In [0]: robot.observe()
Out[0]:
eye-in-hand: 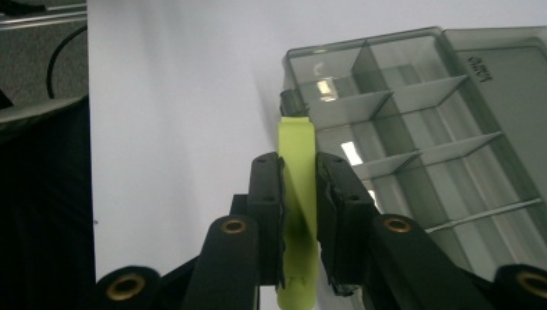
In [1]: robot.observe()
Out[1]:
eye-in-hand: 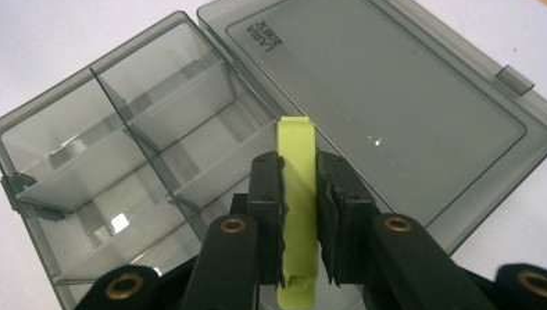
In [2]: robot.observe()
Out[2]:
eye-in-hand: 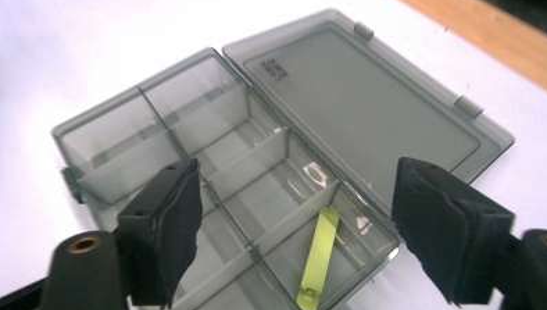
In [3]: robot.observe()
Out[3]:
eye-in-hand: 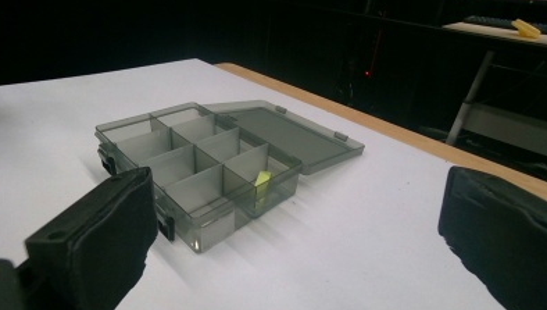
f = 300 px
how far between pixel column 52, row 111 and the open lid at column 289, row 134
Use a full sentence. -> Going straight from pixel column 52, row 111 to the open lid at column 289, row 134 covers 35.5 centimeters.
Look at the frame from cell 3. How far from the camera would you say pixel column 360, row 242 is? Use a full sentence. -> Pixel column 360, row 242 is at a depth of 27.6 centimeters.
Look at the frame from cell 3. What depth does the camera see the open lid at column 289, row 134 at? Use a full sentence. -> The picture puts the open lid at column 289, row 134 at a depth of 43.3 centimeters.
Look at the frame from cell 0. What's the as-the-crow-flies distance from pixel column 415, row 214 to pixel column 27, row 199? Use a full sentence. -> In the real scene, pixel column 415, row 214 and pixel column 27, row 199 are separated by 34.1 centimeters, point to point.
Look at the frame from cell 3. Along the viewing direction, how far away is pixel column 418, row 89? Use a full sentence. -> The distance from the camera to pixel column 418, row 89 is 173.8 centimeters.
